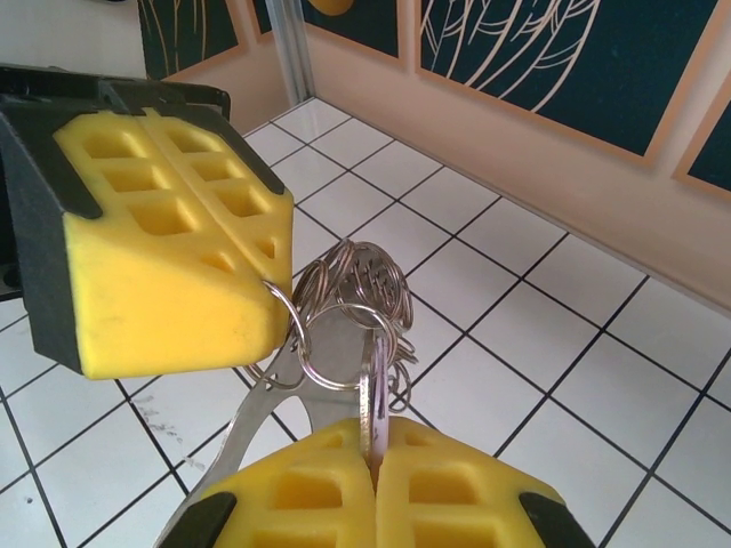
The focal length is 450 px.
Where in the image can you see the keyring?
(344, 287)

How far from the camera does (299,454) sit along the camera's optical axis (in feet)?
0.24

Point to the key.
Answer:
(368, 402)

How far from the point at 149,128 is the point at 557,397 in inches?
16.74

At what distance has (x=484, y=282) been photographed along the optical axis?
1.703 feet

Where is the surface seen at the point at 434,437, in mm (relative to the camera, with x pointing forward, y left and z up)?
(81, -12, -29)

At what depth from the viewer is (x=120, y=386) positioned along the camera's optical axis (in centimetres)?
47.6

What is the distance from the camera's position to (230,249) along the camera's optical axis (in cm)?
8.8

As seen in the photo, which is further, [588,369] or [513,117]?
[513,117]

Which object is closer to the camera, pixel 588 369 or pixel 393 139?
pixel 588 369

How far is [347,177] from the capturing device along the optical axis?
25.85 inches

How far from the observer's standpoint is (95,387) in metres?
0.48

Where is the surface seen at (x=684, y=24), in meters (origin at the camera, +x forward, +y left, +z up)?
(0.372, -0.266, 0.211)

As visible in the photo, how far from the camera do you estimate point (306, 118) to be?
0.77m

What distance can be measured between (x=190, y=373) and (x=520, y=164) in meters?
0.47

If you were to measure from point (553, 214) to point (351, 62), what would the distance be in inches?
15.41

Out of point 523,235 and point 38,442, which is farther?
point 523,235

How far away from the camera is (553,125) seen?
0.51 metres

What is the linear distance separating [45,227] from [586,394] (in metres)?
0.45
